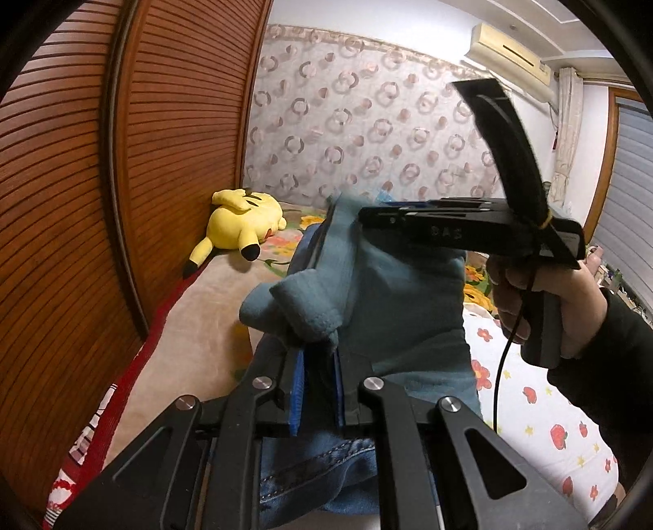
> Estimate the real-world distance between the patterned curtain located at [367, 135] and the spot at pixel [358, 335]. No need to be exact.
Approximately 188 centimetres.
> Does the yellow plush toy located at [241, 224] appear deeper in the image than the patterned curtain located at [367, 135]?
No.
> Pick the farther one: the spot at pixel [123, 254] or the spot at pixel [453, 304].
The spot at pixel [123, 254].
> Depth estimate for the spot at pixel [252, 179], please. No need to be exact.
Approximately 195 centimetres.
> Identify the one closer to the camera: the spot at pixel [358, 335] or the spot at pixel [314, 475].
The spot at pixel [314, 475].
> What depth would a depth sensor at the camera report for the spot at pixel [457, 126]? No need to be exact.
Approximately 150 centimetres.
